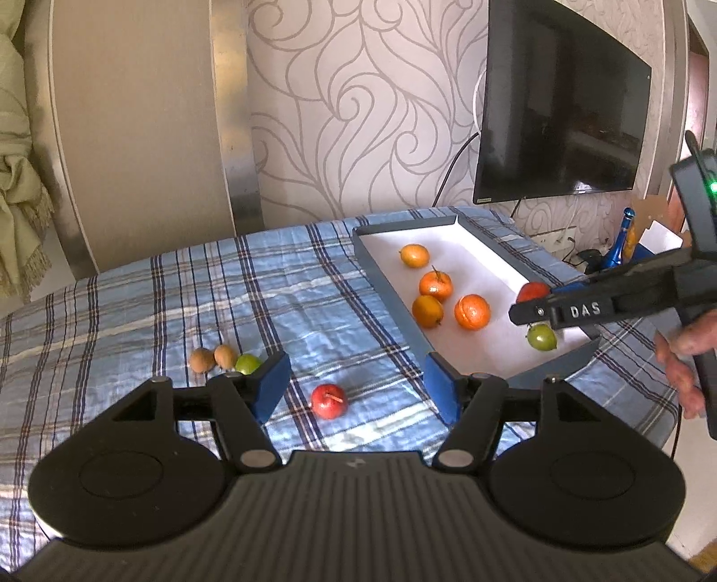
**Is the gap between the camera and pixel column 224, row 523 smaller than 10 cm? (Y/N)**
Y

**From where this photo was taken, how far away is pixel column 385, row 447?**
23.5 cm

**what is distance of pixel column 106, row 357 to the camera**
29.5 cm

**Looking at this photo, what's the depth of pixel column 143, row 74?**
35.9 cm

